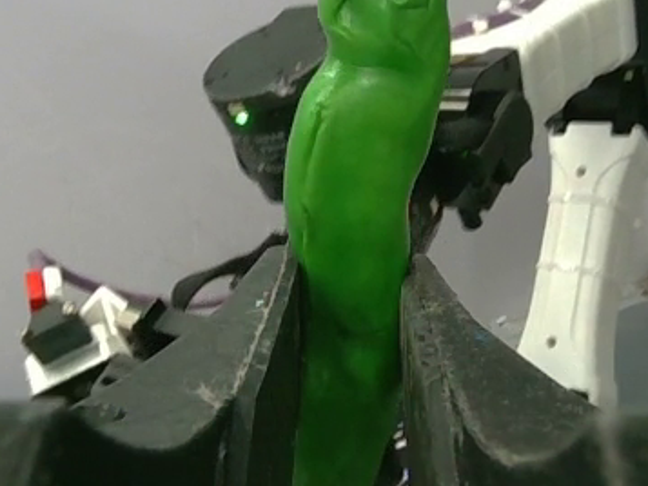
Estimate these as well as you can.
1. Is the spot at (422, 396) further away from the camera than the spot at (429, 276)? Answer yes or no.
No
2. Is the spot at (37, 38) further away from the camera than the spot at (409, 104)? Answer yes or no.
Yes
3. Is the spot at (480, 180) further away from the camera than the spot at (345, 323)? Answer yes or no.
Yes
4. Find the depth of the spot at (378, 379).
About 13.3 centimeters
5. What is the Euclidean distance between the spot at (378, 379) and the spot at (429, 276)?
About 1.9 centimeters
